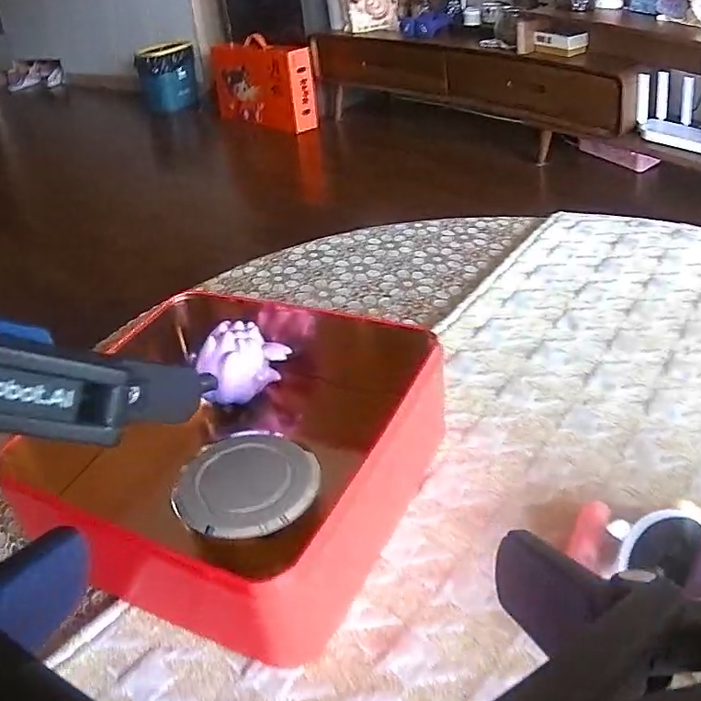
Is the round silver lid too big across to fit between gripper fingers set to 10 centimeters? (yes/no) no
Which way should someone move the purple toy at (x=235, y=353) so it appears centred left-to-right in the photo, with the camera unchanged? right
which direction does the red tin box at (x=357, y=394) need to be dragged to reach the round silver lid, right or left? left
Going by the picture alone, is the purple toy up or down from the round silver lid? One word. up
